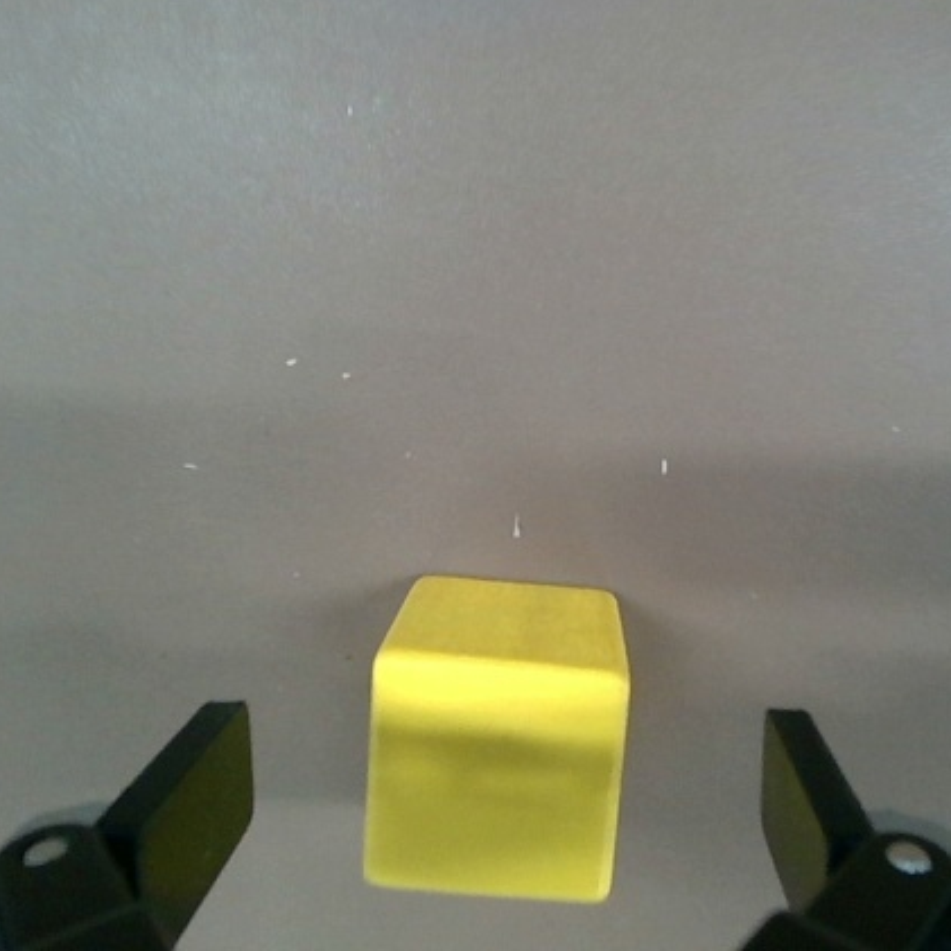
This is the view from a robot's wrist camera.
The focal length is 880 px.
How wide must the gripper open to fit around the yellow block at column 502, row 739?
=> 4.8 centimetres.
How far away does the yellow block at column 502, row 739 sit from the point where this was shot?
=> 16.3 centimetres.
